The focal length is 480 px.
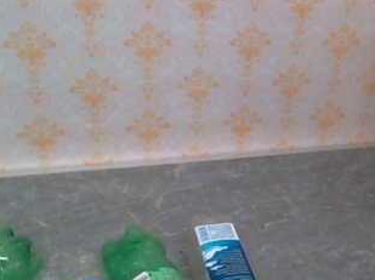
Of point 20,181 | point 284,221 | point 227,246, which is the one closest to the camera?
point 227,246

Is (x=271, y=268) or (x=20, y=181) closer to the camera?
(x=271, y=268)

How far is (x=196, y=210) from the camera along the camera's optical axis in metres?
0.59

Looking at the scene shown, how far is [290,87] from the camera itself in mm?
711

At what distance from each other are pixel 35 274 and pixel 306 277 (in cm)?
27.0

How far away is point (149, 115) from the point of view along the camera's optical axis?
27.04 inches

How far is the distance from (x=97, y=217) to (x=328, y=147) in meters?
0.40

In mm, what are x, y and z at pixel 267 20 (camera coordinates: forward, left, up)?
(652, -111, 165)

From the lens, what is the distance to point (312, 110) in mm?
739

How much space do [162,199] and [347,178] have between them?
268 mm

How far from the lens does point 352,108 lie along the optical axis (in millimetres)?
754

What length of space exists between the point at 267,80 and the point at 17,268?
0.42m

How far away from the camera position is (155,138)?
0.71 m

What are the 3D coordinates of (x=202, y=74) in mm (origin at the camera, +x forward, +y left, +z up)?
(673, -22, 91)

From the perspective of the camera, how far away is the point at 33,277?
0.44 metres

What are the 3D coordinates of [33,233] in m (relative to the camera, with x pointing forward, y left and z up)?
(0.549, 0.169, -0.104)

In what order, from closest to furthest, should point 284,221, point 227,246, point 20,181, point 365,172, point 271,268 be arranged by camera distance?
point 227,246 → point 271,268 → point 284,221 → point 20,181 → point 365,172

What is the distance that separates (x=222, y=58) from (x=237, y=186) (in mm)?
178

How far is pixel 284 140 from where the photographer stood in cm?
75.5

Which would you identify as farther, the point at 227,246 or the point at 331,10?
the point at 331,10

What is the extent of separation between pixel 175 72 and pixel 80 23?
0.14 metres

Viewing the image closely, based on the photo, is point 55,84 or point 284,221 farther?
point 55,84

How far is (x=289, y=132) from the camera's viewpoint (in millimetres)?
750
